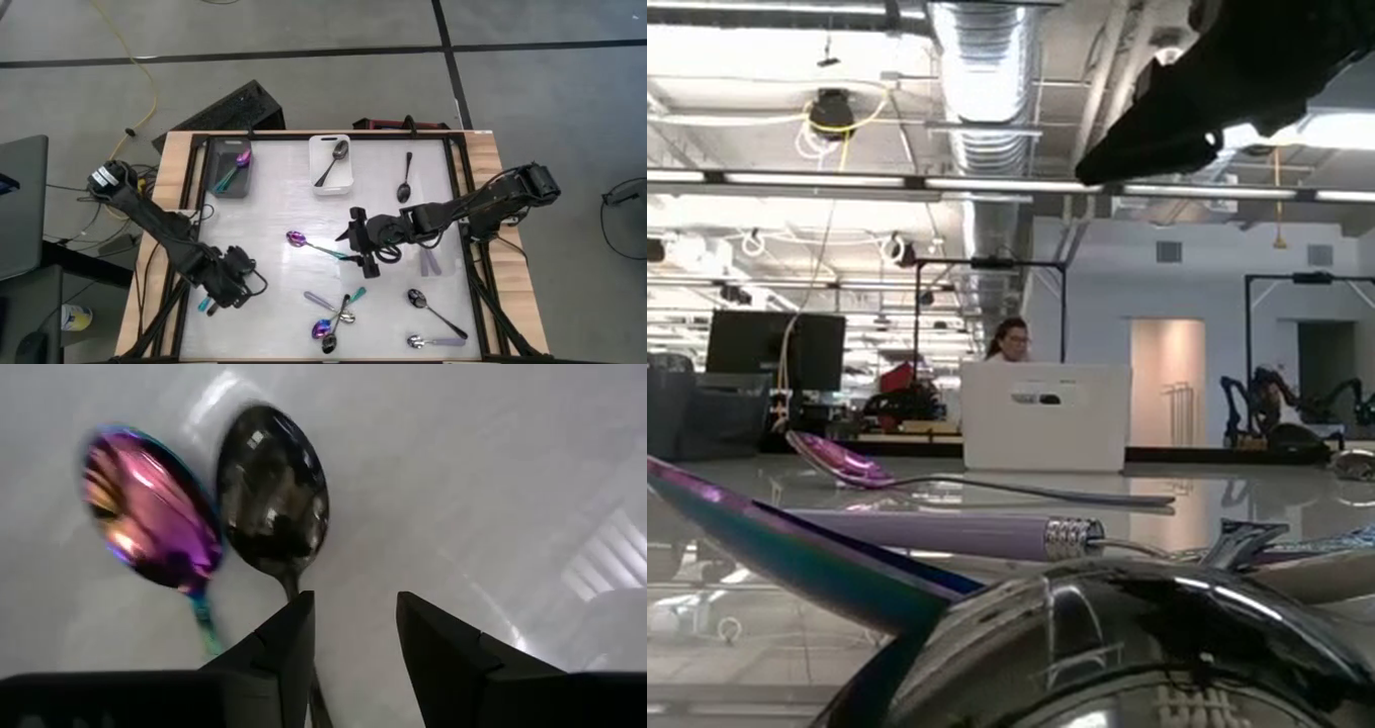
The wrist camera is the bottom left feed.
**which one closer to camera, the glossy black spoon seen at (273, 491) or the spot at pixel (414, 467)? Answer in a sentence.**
The nearer one is the glossy black spoon seen at (273, 491).

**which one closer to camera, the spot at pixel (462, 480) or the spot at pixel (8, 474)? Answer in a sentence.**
The nearer one is the spot at pixel (8, 474).

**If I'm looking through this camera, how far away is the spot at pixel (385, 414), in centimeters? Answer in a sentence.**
The depth is 17.0 centimeters.

